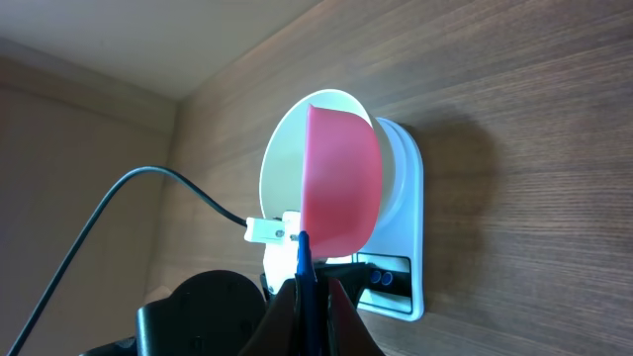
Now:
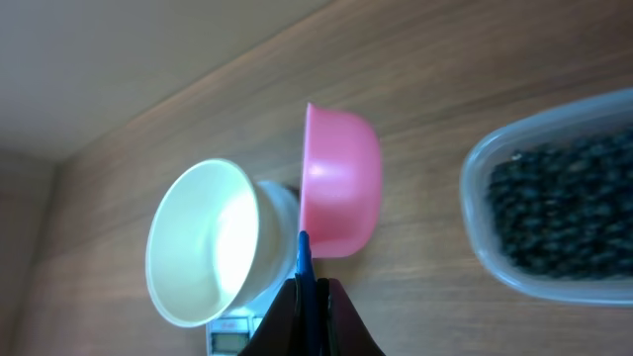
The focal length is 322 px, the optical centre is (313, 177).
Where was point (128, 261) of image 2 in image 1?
[238, 189]
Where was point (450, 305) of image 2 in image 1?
[605, 271]
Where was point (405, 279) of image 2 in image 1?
[541, 234]
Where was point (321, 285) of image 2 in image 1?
on the gripper
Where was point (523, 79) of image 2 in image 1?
out of view
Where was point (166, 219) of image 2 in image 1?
[278, 149]
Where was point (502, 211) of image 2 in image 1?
out of view
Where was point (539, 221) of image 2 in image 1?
out of view
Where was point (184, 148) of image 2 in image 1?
[291, 84]
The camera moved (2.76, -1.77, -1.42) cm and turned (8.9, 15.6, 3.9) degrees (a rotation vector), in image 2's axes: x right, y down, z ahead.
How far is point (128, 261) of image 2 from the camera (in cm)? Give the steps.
In image 1: (238, 189)
Lens distortion: small
Without the rotation = (238, 189) rotated by (-8.9, -15.6, -3.9) degrees = (137, 253)
Shift in x = 137 - 128 = 9 px, too small to triangulate
Depth by eye ≈ 57.1 cm
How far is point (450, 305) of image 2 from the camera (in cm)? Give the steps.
In image 1: (605, 271)
Lens distortion: small
Without the rotation = (605, 271) rotated by (-8.9, -15.6, -3.9) degrees = (490, 291)
Shift in x = 490 - 450 = 40 px
Pixels from centre = 490 - 313 = 177 px
Depth = (focal length · move right - pixels from centre · move ahead) / shift = (322 · 2.76 - 177 · (-1.42)) / 40 = (888.72 - (-251.34)) / 40 = 1140.06 / 40 = 28.5 cm
